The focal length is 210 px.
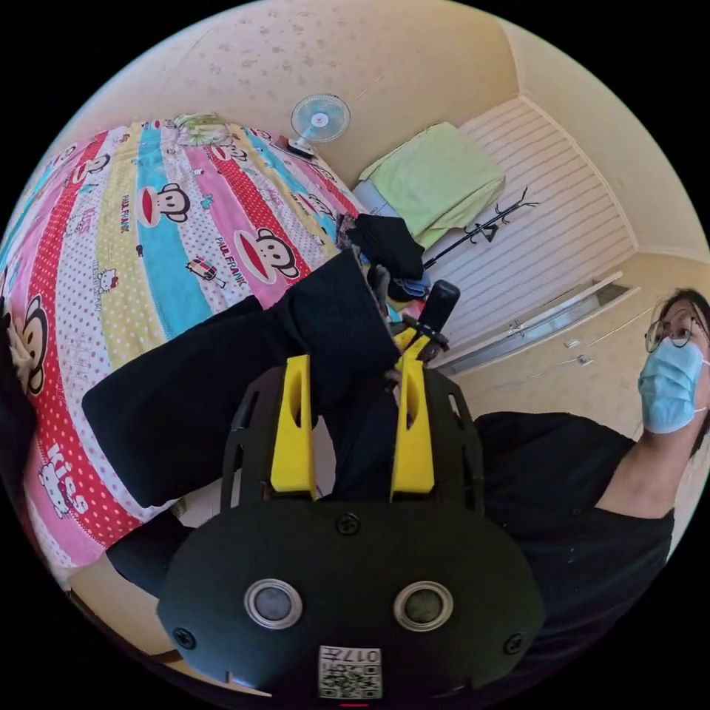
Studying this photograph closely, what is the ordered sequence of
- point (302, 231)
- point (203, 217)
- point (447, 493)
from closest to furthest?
point (447, 493)
point (203, 217)
point (302, 231)

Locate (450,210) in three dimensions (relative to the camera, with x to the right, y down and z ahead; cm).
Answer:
(78.5, -130.2, 140.8)

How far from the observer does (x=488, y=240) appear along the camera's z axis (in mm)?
1466

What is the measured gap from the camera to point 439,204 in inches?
54.86

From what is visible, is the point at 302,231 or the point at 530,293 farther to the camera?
the point at 530,293

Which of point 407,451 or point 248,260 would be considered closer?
point 407,451

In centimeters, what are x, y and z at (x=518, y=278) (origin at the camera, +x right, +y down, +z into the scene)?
(149.3, -78.5, 152.9)

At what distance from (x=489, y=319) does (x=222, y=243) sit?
2242mm

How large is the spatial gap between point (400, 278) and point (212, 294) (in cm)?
63.2

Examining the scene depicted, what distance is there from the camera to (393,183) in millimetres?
1445

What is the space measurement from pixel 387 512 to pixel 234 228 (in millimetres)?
661

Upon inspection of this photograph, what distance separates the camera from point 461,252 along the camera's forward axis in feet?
5.628

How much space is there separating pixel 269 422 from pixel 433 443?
6.6 centimetres

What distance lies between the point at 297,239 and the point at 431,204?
1.506m

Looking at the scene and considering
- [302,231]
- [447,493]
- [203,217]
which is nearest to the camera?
[447,493]

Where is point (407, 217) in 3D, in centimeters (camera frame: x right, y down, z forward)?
(43.0, -128.5, 155.9)

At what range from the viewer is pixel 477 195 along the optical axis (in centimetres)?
124.1

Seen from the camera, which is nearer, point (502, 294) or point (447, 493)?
point (447, 493)

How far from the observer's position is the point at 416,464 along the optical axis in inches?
2.65

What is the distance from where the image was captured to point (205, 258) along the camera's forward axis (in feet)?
1.181

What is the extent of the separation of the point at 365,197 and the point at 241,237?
5.756 feet

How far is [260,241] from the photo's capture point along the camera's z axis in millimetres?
484

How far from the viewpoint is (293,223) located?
0.605 metres
